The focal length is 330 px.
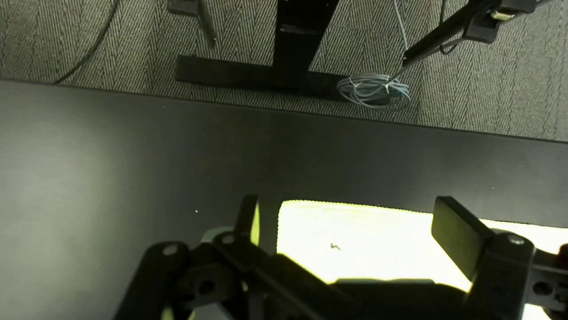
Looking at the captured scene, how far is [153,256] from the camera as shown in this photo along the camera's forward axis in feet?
0.338

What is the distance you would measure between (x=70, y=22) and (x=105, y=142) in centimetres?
96.5

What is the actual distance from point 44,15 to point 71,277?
1.047 m

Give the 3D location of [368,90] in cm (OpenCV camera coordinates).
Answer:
(24.0, -20.6, 94.9)

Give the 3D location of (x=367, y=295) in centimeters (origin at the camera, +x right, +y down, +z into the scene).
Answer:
(2.2, 3.6, 8.8)

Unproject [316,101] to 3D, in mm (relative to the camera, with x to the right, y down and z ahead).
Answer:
(96, -187, 1015)

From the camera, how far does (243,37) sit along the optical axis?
97.2 cm

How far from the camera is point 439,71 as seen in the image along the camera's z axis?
38.25 inches

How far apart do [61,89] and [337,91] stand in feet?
2.581

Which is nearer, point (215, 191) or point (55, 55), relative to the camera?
point (215, 191)

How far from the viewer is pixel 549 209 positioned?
0.906 ft

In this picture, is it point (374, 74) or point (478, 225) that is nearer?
point (478, 225)

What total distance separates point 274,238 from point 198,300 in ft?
0.513

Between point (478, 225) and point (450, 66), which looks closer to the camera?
point (478, 225)

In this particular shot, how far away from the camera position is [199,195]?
0.262m

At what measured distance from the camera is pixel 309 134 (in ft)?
0.871

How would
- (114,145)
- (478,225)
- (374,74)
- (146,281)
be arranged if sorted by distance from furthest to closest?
(374,74)
(114,145)
(478,225)
(146,281)

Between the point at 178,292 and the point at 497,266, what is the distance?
9.2 cm

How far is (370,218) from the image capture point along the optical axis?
269 mm

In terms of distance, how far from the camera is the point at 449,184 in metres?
0.272

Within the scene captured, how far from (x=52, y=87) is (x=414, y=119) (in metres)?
0.917

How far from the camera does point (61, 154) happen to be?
256mm

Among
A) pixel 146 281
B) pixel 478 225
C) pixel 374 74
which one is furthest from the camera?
pixel 374 74
